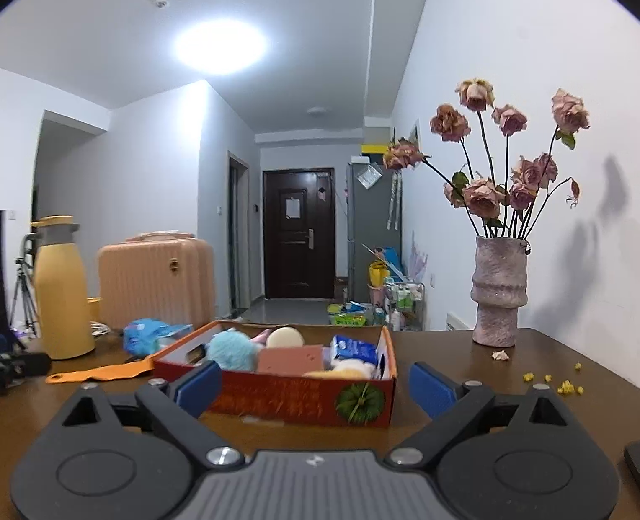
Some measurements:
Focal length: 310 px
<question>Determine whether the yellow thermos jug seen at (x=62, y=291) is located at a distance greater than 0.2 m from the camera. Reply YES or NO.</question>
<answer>YES</answer>
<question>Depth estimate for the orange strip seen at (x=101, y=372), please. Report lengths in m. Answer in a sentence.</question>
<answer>The camera sees the orange strip seen at (x=101, y=372) at a depth of 0.443 m.</answer>
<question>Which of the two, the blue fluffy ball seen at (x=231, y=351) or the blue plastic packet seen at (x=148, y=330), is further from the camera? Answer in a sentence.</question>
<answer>Comparing the blue plastic packet seen at (x=148, y=330) and the blue fluffy ball seen at (x=231, y=351), the more distant object is the blue plastic packet.</answer>
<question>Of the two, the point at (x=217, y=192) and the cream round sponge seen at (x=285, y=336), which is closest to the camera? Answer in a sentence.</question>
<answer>Measured from the camera, the closer of the point at (x=217, y=192) and the cream round sponge seen at (x=285, y=336) is the cream round sponge seen at (x=285, y=336).</answer>
